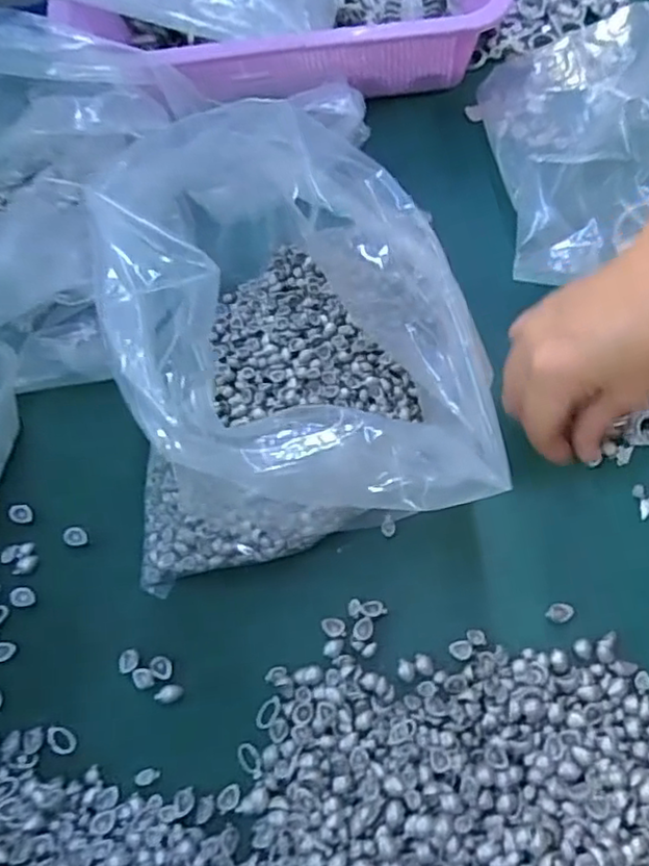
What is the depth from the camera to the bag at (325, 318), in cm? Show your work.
Edges: (189, 114), (318, 542)
Real size across the line of sight ≈ 23.8 cm
Size in pixels = √((318 - 189)² + (542 - 114)²) = 447 px
Focal length ≈ 690 px
Distance = focal length · real size / size in pixels = 690 · 23.8 / 447 = 36.7 cm
